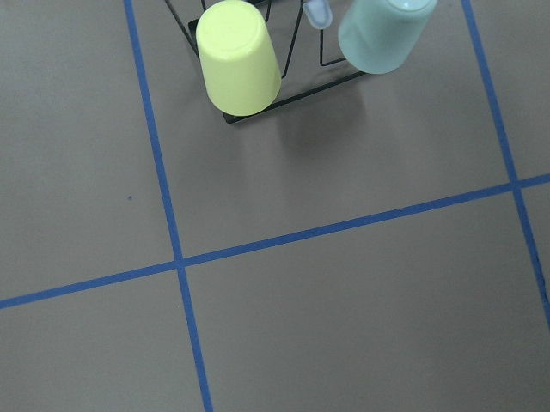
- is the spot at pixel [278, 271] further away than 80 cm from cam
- No
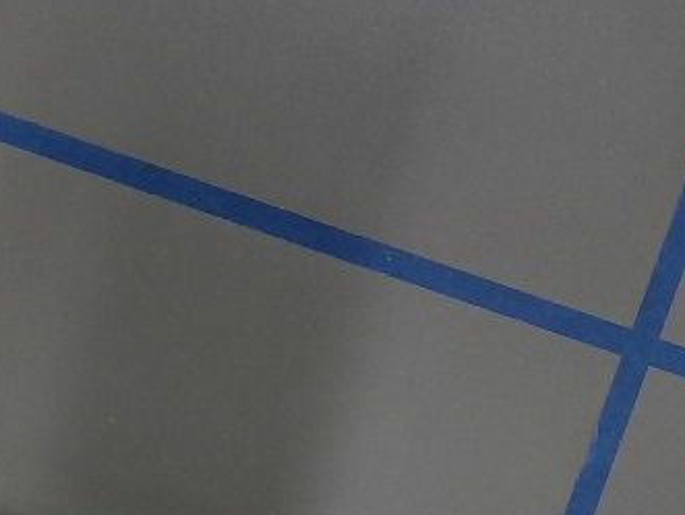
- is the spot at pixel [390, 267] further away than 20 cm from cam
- Yes
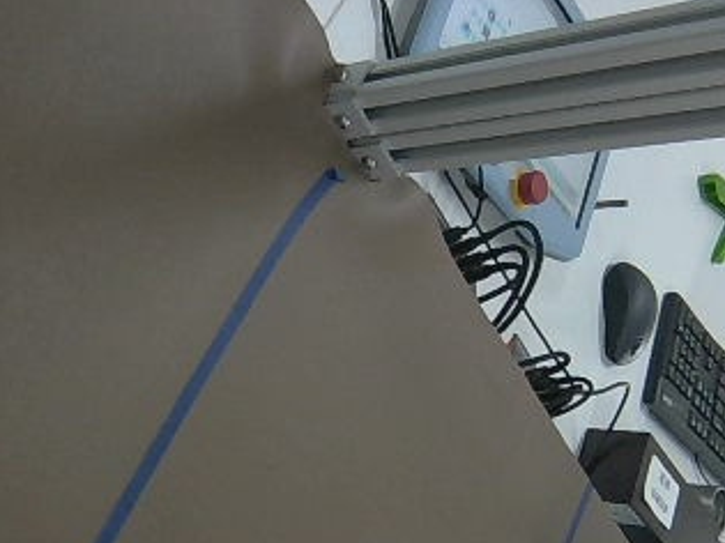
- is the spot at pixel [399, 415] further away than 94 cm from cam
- No
